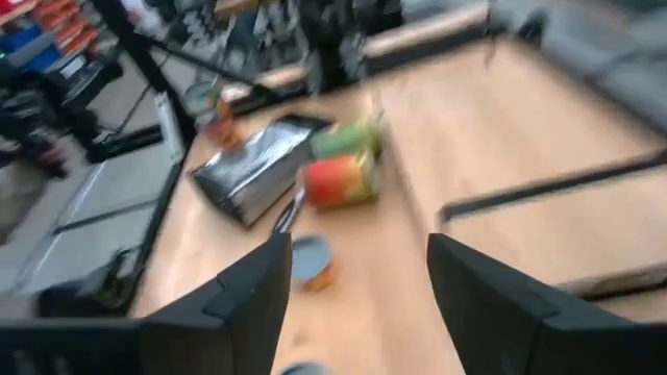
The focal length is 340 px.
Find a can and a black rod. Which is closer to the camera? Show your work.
Can: at (339, 180), depth ~ 45.1 cm
Black rod: at (528, 191), depth ~ 35.7 cm
Depths: 35.7 < 45.1
Answer: black rod
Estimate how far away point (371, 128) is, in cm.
50.1
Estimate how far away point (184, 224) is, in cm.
55.3
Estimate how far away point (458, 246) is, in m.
0.089
